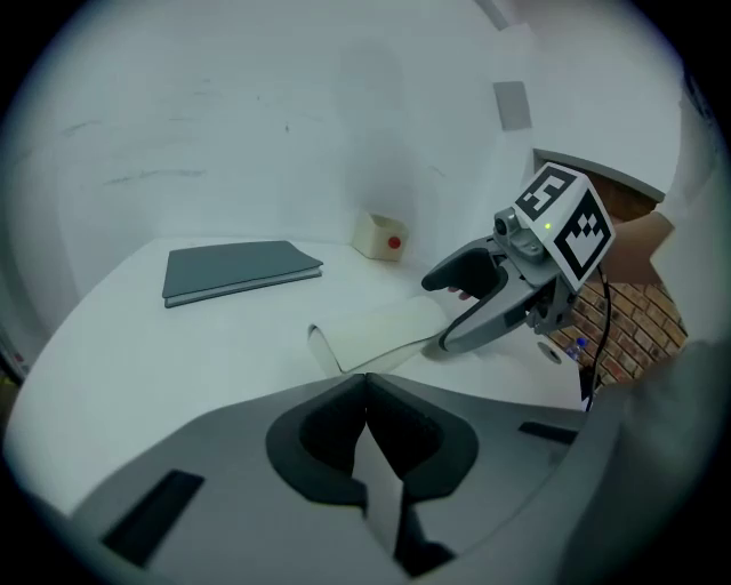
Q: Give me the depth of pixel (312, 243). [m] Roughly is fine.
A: Looks like 0.42 metres.
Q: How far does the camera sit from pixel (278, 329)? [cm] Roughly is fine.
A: I'd say 16 centimetres.
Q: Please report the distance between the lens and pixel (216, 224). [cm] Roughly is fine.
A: Maybe 30 centimetres.
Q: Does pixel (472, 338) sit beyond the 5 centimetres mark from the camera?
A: Yes
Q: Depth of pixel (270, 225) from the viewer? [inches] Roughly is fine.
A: The camera is 14 inches from pixel (270, 225).
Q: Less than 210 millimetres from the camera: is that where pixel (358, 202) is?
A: No
